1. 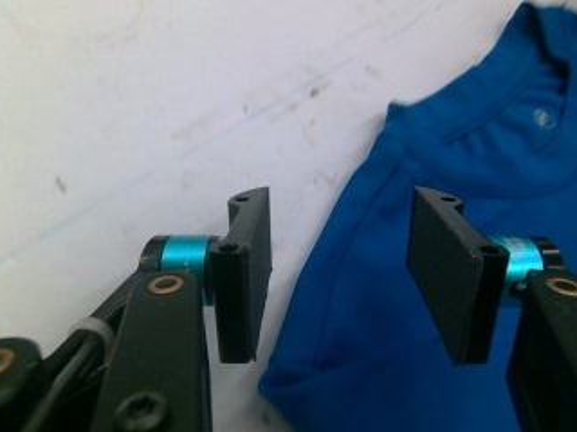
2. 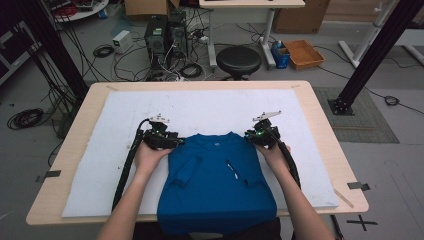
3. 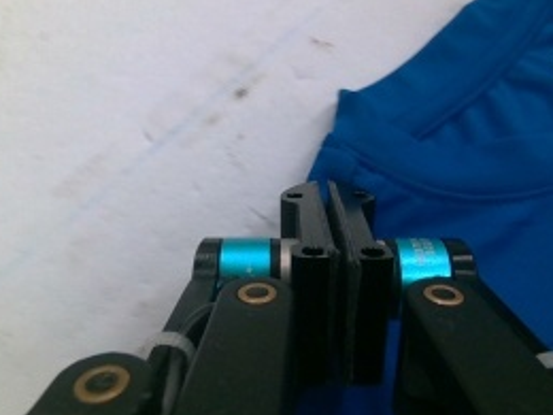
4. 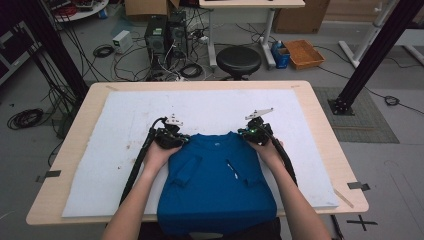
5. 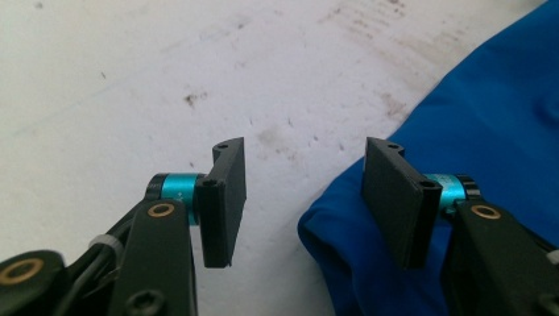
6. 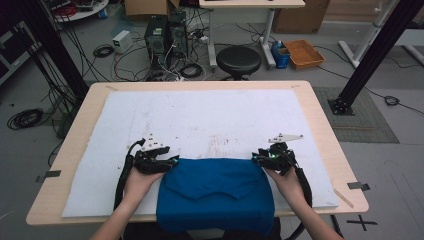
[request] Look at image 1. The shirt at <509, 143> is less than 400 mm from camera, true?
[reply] Yes
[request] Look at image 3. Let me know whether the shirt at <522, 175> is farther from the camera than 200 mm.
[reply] No
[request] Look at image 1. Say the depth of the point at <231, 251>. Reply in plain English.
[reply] About 74 mm.
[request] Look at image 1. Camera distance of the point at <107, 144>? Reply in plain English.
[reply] It's about 130 mm away.
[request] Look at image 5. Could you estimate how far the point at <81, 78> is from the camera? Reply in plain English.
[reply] Roughly 171 mm.
